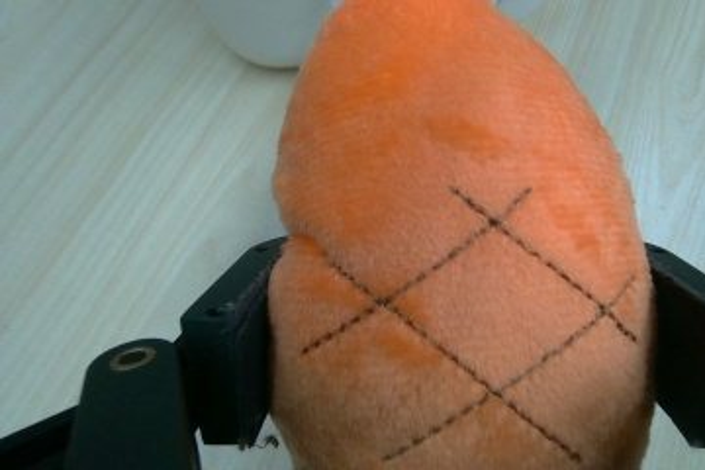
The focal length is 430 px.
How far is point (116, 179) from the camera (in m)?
0.206
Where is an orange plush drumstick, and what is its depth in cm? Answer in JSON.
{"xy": [459, 292], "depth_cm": 6.2}
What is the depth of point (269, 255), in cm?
8.5
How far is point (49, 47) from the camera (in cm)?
22.8
